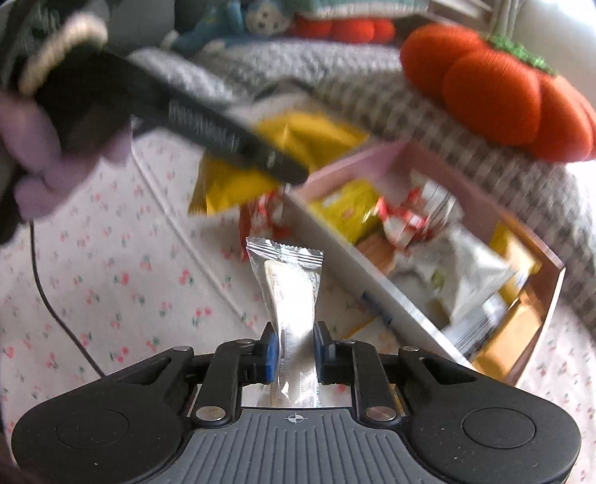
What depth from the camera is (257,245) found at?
0.150 meters

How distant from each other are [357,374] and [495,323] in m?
0.184

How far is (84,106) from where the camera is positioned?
9.4 centimetres

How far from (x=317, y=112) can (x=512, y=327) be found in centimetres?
41.9

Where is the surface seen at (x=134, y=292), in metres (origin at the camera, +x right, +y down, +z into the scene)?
(-0.149, 0.044, 0.231)

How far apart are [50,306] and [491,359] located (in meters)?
0.392

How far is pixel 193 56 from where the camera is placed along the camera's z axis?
0.597 meters

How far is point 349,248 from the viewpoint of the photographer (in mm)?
215

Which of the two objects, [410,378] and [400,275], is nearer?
[410,378]

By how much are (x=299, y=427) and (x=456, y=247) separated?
0.203 meters

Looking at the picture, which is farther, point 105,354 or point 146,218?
point 146,218

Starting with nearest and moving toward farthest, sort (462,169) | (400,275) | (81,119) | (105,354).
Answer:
(81,119), (105,354), (400,275), (462,169)

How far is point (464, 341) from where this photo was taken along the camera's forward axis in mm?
186

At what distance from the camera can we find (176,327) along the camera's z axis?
21.5 cm

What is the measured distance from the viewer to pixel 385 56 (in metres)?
0.589

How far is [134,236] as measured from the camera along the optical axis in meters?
0.272

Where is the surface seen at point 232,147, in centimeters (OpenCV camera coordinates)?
(-2.7, -3.9, 11.3)

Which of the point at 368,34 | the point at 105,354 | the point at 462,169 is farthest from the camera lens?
the point at 368,34

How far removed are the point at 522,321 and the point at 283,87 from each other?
49.6cm

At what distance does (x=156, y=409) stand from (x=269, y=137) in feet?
0.505

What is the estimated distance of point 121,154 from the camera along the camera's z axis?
0.424 feet

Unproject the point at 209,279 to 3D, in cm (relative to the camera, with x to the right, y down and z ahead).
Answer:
(-7.8, 3.3, 24.6)
